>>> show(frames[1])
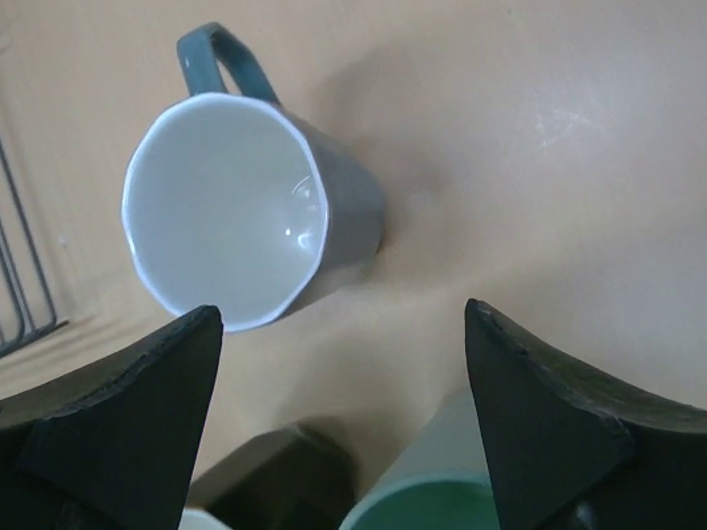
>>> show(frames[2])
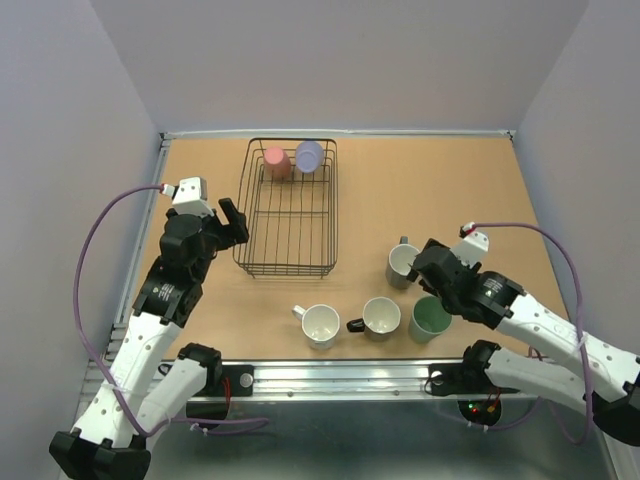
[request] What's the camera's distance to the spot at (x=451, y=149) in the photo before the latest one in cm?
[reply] Depth: 26.6 centimeters.
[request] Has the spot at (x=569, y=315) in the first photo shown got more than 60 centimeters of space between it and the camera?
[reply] No.
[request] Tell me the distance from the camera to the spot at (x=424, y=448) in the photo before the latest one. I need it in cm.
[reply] The spot at (x=424, y=448) in the photo before the latest one sits about 18.3 centimeters away.
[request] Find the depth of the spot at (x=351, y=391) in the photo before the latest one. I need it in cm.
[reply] Around 29.2 centimeters.
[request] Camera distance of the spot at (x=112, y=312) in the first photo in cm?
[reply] About 33.6 centimeters from the camera.
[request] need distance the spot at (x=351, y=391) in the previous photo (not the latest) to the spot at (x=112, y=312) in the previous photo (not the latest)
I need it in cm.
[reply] The distance is about 16.4 centimeters.
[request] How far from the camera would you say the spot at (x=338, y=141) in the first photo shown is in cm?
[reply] Its depth is about 27.5 centimeters.
